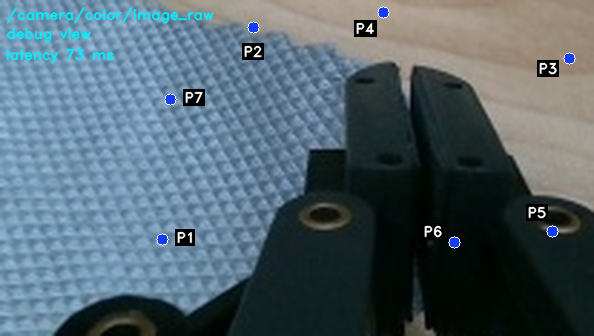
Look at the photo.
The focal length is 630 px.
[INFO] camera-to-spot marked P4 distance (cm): 15
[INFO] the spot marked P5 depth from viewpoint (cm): 7
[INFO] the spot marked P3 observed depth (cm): 14
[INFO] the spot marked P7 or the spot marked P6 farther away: spot marked P7
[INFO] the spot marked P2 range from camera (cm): 15
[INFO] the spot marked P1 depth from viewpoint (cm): 11
